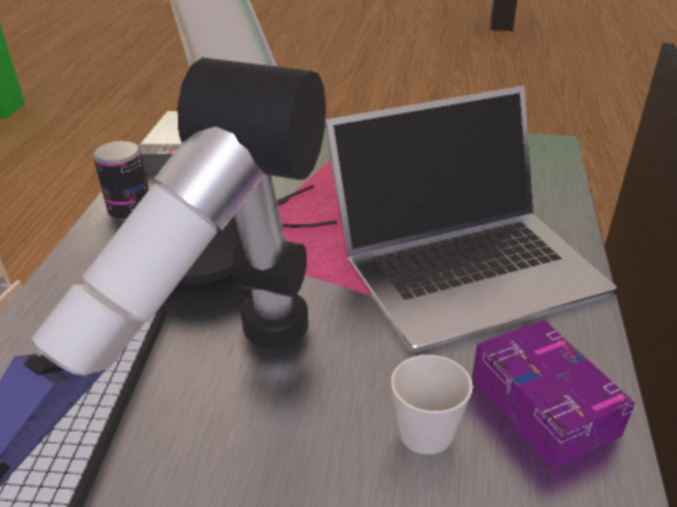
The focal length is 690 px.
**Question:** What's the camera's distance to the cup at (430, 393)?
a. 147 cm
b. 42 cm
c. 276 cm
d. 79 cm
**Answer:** d.

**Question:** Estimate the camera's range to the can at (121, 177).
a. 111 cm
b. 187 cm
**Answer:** a.

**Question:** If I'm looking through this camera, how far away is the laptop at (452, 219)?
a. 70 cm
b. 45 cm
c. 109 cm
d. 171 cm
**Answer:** c.

